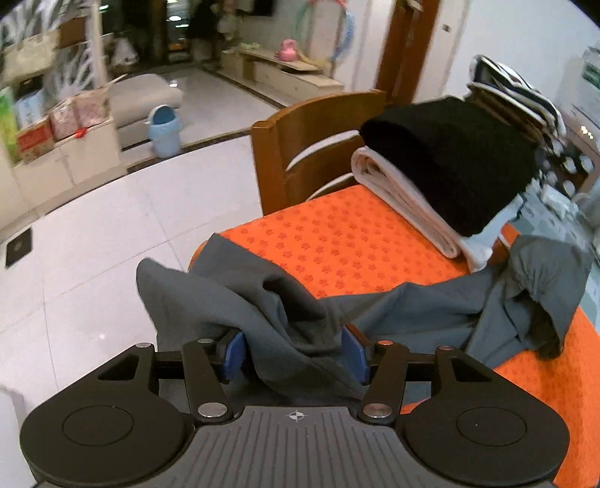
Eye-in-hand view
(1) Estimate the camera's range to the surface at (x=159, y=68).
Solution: ~3.39 meters
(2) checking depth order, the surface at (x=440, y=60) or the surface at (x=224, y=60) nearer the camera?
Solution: The surface at (x=440, y=60)
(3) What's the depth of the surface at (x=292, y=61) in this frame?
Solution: ~2.54 meters
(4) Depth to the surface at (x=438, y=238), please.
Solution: ~0.40 meters
